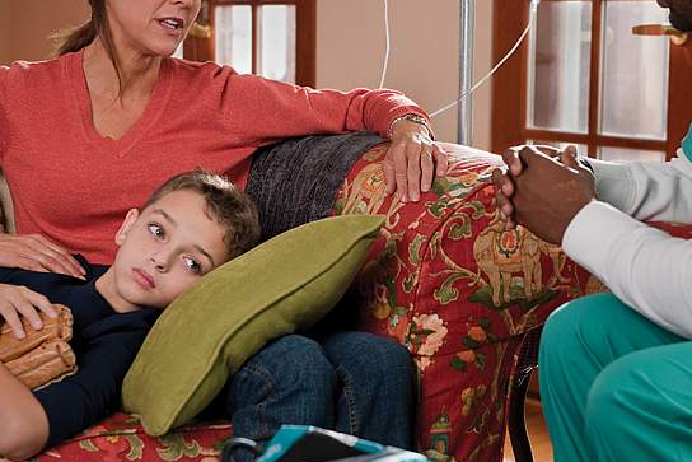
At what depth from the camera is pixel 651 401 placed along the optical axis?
4.79 feet

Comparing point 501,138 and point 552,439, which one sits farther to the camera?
point 501,138

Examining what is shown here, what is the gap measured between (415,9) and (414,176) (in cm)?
210

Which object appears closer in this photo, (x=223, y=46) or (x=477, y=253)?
(x=477, y=253)

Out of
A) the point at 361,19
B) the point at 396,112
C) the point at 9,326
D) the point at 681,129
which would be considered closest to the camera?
the point at 9,326

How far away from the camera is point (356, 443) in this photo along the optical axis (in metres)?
1.33

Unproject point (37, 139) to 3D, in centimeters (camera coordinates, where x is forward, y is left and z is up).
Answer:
(237, 55, 16)

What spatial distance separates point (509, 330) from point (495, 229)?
159mm

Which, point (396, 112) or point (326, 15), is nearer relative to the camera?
point (396, 112)

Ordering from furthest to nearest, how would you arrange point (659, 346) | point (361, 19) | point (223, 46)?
point (223, 46), point (361, 19), point (659, 346)

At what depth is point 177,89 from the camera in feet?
7.99

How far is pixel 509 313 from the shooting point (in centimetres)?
204

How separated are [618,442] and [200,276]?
775mm

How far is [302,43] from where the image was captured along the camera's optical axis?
464cm

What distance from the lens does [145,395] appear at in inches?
73.5

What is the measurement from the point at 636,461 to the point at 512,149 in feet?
1.71

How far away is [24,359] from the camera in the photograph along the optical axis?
1860 mm

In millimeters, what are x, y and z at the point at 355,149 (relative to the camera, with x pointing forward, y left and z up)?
(2296, -17, 141)

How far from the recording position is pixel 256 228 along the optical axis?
2120 millimetres

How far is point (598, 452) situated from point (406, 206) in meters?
0.62

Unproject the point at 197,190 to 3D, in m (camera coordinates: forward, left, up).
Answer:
(2.07, 0.23, 0.06)

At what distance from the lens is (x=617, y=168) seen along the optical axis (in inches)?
77.6

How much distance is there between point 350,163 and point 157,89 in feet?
1.36
